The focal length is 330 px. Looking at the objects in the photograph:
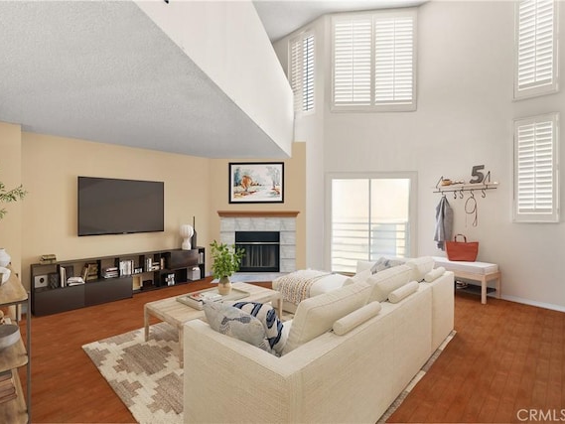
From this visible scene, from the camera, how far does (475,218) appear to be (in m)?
5.33

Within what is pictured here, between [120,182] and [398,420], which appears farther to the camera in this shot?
[120,182]

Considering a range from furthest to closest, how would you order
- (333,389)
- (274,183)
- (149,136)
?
(274,183), (149,136), (333,389)

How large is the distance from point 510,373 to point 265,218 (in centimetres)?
422

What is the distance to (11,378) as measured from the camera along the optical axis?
2082 millimetres

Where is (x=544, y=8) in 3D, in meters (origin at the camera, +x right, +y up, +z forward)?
(3.58, 2.79, 4.60)

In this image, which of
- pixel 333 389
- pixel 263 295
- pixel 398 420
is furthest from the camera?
pixel 263 295

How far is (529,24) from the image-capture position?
15.6 ft

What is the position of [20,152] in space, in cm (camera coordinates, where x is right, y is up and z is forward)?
(-312, 71, 383)

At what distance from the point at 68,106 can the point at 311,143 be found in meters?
4.28

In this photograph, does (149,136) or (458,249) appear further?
(458,249)

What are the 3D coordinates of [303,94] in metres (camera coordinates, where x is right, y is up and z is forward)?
(0.42, 2.38, 6.71)

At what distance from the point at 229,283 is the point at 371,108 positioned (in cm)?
429

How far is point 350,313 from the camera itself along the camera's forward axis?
2.10 m

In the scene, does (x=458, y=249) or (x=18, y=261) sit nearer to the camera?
(x=18, y=261)

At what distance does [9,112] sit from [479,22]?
6.50m

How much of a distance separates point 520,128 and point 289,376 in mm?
5150

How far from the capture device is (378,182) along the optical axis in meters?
6.20

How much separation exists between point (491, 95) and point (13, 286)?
622 centimetres

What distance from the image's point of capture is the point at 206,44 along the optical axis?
2295mm

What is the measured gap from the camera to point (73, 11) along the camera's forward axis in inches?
61.9

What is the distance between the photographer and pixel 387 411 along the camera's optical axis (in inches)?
87.9

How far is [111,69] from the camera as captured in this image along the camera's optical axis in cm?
225
